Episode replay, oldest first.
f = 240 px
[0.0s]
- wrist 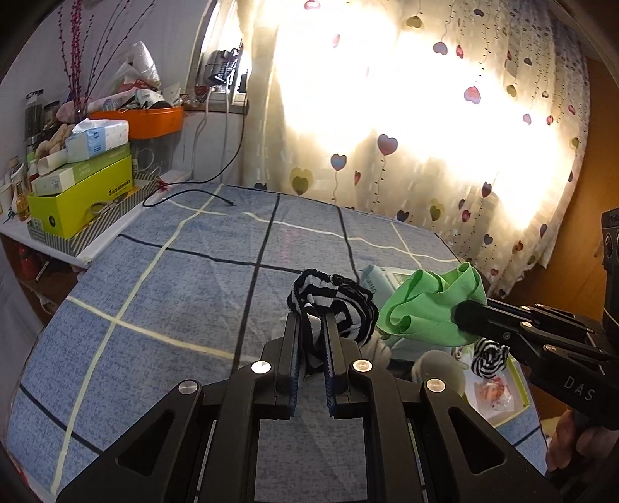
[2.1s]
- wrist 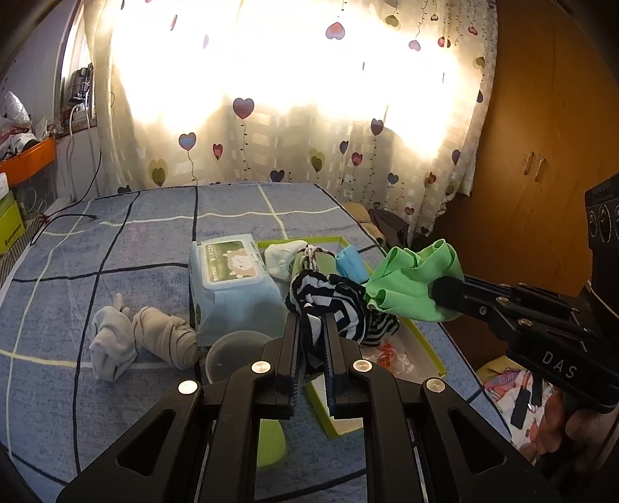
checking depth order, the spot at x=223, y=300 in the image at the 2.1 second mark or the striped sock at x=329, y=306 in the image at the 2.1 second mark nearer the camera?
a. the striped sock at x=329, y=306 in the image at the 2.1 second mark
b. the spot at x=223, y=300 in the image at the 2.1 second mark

a.

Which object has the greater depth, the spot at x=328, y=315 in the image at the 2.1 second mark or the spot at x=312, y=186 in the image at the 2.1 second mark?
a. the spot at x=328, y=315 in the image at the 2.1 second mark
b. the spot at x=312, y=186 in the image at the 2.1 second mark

b.

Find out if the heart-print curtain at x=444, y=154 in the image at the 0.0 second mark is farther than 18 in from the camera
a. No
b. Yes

b.

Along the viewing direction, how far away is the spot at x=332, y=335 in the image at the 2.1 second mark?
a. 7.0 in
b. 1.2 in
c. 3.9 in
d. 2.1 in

c.

